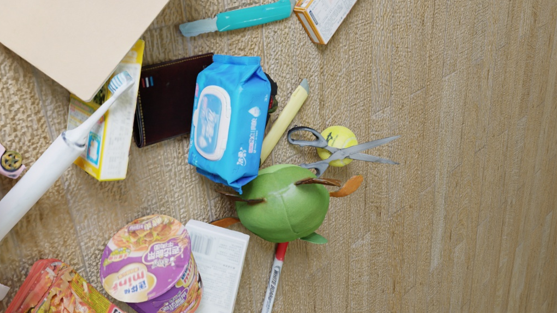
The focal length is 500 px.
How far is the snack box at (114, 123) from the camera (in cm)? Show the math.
Opposite edges: (137, 41), (117, 180)
True span across the line of sight ≈ 14.1 cm
Span in pixels = √((137 - 117)² + (180 - 41)²) = 140 px
Depth = focal length × true span / span in pixels = 500 × 14.1 / 140 = 50.4 cm
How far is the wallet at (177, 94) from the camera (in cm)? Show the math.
Opposite edges: (213, 53), (138, 146)
True span across the line of sight ≈ 14.4 cm
Span in pixels = √((213 - 138)² + (146 - 53)²) = 119 px
Depth = focal length × true span / span in pixels = 500 × 14.4 / 119 = 60.5 cm
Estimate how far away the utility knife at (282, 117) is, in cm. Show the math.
Opposite edges: (307, 82), (260, 157)
True span across the line of sight ≈ 13.0 cm
Span in pixels = √((307 - 260)² + (157 - 82)²) = 89 px
Depth = focal length × true span / span in pixels = 500 × 13.0 / 89 = 73.0 cm
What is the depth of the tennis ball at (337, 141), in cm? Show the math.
Opposite edges: (320, 132), (351, 161)
True span across the line of sight ≈ 6.8 cm
Span in pixels = √((351 - 320)² + (161 - 132)²) = 42 px
Depth = focal length × true span / span in pixels = 500 × 6.8 / 42 = 81.0 cm
